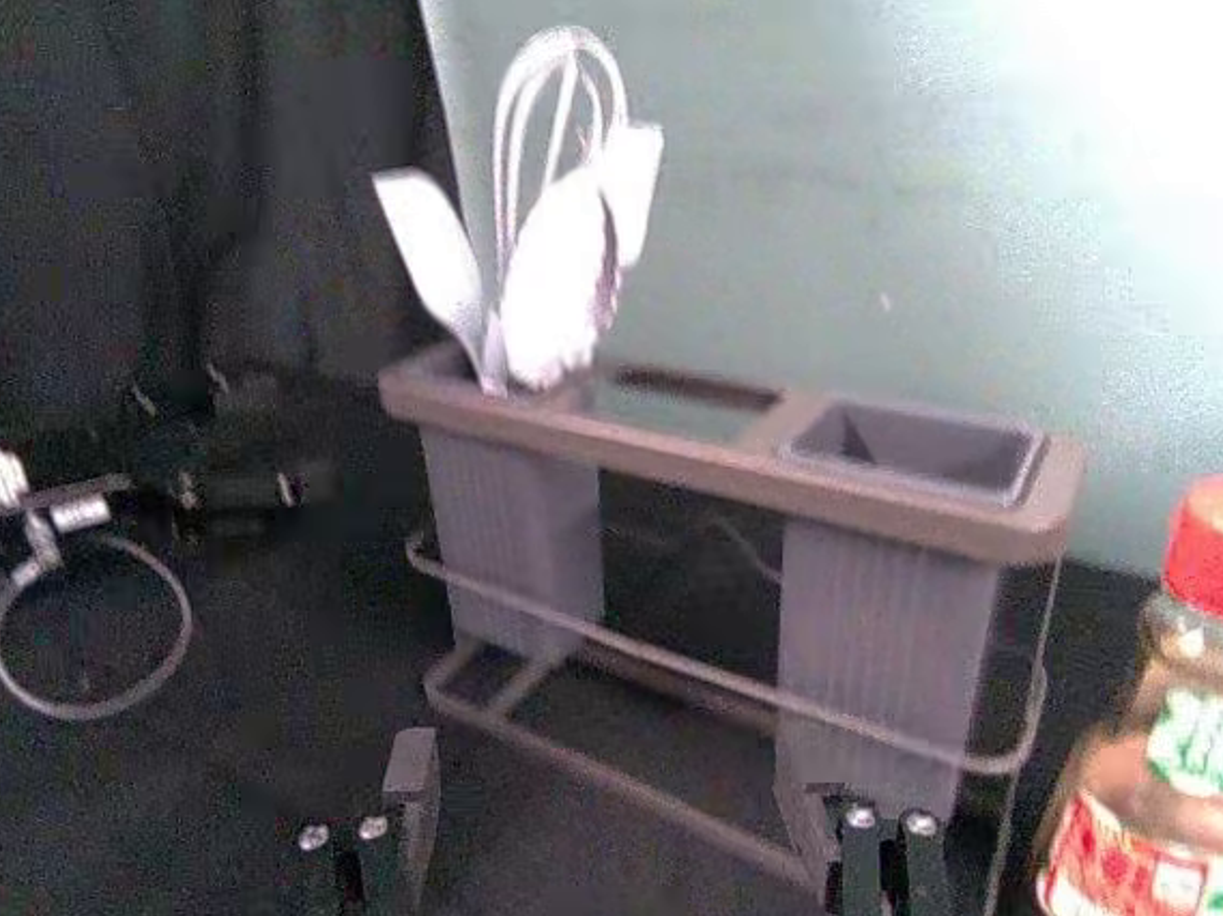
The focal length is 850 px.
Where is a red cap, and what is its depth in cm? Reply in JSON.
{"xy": [1202, 557], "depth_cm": 20.9}
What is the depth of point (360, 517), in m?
0.548
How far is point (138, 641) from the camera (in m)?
0.452
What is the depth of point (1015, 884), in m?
0.289
